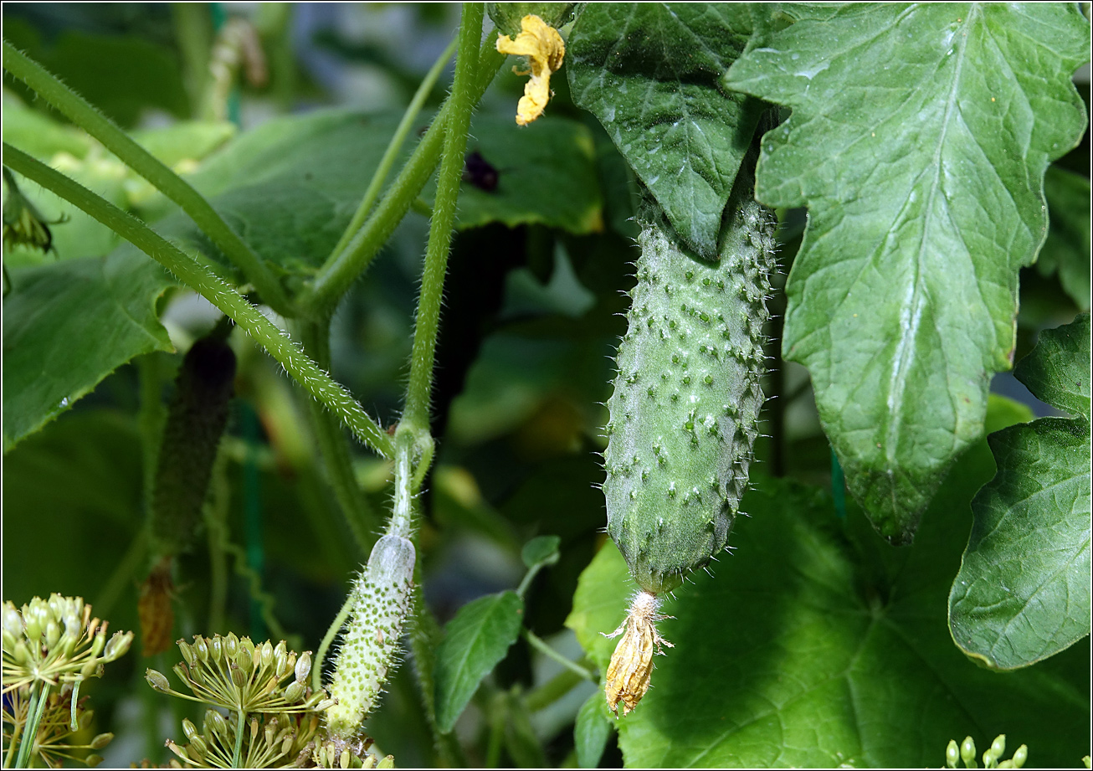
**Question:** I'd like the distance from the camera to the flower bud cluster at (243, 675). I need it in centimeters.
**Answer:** It's 30.8 centimeters away.

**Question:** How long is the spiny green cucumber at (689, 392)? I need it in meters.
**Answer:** 0.097 meters, roughly.

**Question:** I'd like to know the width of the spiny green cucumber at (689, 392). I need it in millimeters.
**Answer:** Best guess: 32 millimeters.

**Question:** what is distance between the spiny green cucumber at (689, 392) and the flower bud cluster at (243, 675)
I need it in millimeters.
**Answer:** Close to 114 millimeters.

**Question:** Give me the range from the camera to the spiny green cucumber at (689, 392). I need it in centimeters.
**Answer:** Estimated at 30.6 centimeters.

